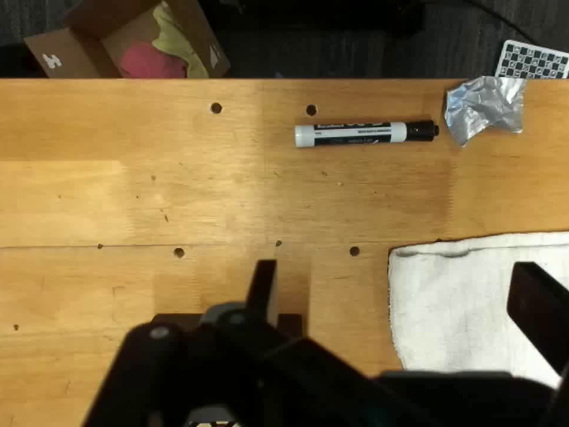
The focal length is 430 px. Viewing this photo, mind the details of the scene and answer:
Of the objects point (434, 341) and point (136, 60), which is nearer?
point (434, 341)

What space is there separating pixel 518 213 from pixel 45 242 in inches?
16.66

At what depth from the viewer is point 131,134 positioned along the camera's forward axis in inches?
14.81

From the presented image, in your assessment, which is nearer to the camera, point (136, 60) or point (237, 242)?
point (237, 242)

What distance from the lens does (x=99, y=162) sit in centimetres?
38.2

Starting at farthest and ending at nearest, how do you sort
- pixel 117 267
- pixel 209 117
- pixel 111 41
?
pixel 111 41, pixel 117 267, pixel 209 117

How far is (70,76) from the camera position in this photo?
3.319ft

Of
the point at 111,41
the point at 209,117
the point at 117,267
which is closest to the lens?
the point at 209,117

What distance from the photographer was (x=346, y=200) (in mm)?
384

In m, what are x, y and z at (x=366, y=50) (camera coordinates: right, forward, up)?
(0.228, 1.193, 0.452)

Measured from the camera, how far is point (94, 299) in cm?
41.0

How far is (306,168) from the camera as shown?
0.378 meters

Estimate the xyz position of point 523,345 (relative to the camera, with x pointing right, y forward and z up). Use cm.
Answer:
(22.8, 40.0, -12.6)

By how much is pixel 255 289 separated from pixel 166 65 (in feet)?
3.691

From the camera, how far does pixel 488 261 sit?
1.278ft

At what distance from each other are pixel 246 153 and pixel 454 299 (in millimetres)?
234

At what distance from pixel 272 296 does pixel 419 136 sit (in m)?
0.268

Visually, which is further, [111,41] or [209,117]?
[111,41]

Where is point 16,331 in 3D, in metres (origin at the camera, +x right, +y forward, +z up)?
(-0.246, 0.418, -0.109)

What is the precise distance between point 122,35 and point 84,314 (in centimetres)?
93.4

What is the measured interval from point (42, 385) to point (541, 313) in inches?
17.75

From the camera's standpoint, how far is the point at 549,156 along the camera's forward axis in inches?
14.60

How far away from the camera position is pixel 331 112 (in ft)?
1.206
